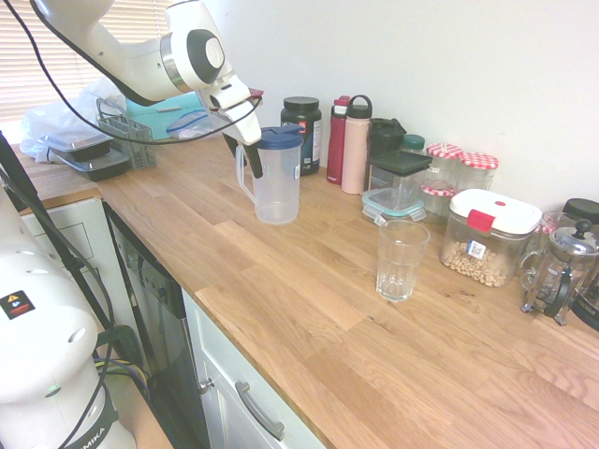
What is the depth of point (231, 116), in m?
0.674
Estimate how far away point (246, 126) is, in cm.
68.9
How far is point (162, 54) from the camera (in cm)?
57.5
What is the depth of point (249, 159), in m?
0.767
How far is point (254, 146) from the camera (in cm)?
75.5
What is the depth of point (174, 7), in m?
0.612
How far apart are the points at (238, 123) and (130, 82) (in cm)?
18.7
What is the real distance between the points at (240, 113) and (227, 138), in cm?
16.0
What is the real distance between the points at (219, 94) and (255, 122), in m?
0.081
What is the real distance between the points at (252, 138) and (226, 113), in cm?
6.5
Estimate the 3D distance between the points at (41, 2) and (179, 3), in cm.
25.2
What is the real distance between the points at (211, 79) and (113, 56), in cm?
14.7
